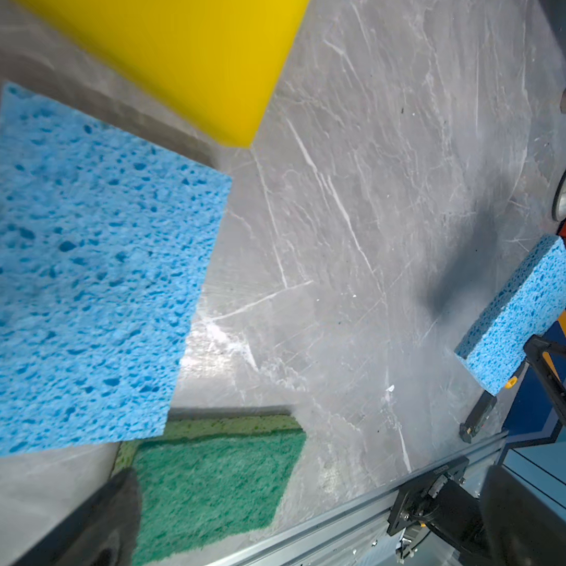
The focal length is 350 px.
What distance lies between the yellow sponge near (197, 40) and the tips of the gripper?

13.6 centimetres

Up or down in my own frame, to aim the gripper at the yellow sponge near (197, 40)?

up

